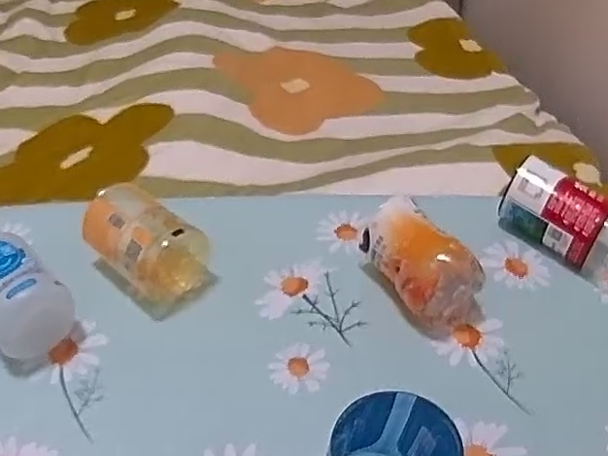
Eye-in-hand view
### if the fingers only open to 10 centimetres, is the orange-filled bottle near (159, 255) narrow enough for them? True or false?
true

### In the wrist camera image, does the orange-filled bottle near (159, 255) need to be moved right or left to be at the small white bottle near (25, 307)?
left

